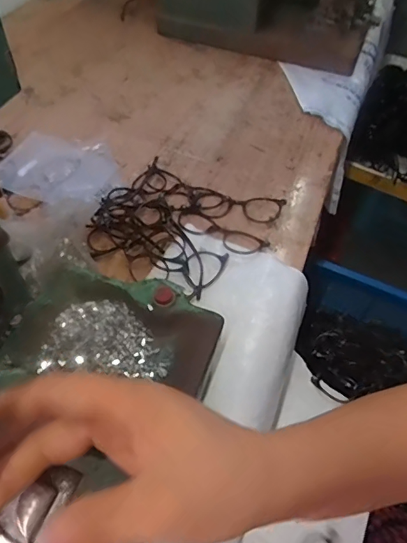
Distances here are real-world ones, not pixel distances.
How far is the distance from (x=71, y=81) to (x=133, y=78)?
0.504 ft

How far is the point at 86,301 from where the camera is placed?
505 mm

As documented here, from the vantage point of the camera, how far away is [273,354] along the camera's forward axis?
553mm

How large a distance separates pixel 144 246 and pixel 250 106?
695mm

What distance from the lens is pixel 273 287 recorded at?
63.1 cm

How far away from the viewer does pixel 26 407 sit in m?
0.213

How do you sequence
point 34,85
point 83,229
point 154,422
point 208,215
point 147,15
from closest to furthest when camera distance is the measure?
point 154,422
point 83,229
point 208,215
point 34,85
point 147,15

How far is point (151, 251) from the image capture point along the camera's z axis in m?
0.642

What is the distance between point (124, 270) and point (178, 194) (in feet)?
0.613

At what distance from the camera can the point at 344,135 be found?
1.266 meters

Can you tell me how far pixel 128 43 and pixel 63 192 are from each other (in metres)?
0.727

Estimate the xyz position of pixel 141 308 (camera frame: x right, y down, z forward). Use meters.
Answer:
(-0.068, 0.040, 0.487)

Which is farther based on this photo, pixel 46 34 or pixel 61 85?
pixel 46 34

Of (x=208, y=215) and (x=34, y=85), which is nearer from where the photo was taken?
(x=208, y=215)

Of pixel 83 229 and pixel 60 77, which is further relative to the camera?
pixel 60 77

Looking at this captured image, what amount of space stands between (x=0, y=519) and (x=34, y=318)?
25.6cm

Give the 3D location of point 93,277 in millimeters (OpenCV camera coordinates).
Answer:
(-127, 7, 511)

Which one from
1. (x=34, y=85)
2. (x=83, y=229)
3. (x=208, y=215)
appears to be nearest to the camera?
(x=83, y=229)

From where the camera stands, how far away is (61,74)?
1012 millimetres

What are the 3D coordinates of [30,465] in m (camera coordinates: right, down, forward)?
(-0.086, 0.096, 0.227)

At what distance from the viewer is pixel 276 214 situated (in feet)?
2.488

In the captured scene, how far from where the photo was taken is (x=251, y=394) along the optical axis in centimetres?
51.7

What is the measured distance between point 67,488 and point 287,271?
0.458 m
